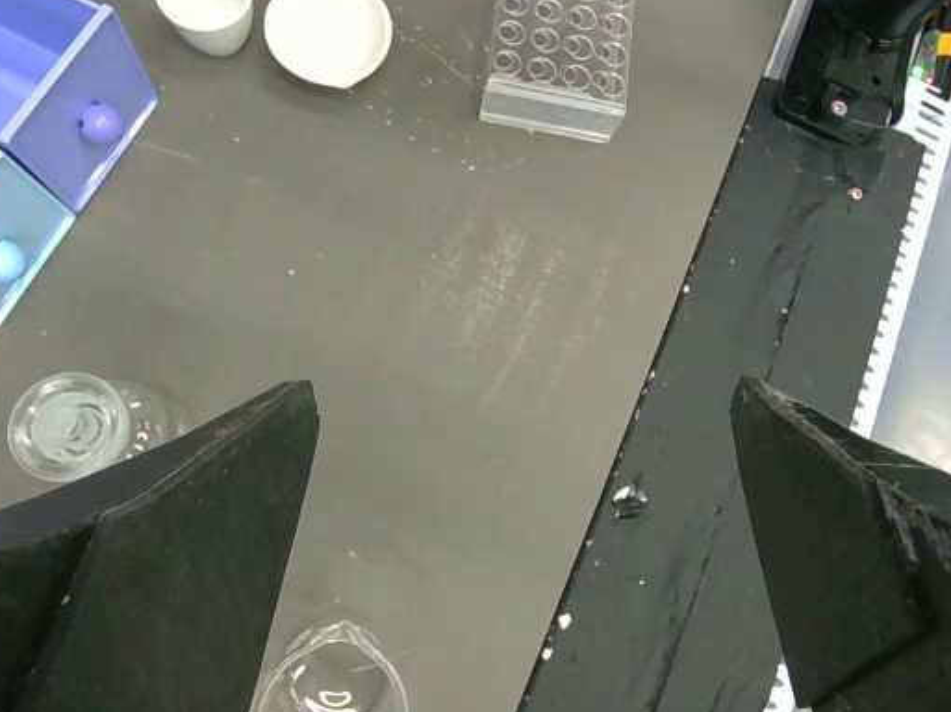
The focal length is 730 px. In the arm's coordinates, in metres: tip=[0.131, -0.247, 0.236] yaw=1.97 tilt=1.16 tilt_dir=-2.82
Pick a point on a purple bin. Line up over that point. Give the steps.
Purple bin: at (30, 65)
Going straight down, the gripper lands at: (453, 468)
Offset right in the picture ≈ -0.223 m
Offset up in the picture ≈ 0.198 m
Picture right, in the arm's axes = (cos(yaw), sin(yaw)) = (cos(1.97), sin(1.97)) = (-0.389, 0.921)
Picture up, in the arm's axes = (-sin(yaw), cos(yaw)) = (-0.921, -0.389)
Move = offset right * picture right + offset up * picture up = -0.223 * (-0.389, 0.921) + 0.198 * (-0.921, -0.389) = (-0.096, -0.282) m
Goal = tip + move = (0.131, -0.247) + (-0.096, -0.282) = (0.035, -0.529) m
Distance to move = sqrt((-0.096)^2 + (-0.282)^2) = 0.298 m
Lined up before moving (within 0.02 m)? 0.298 >= 0.02, so no
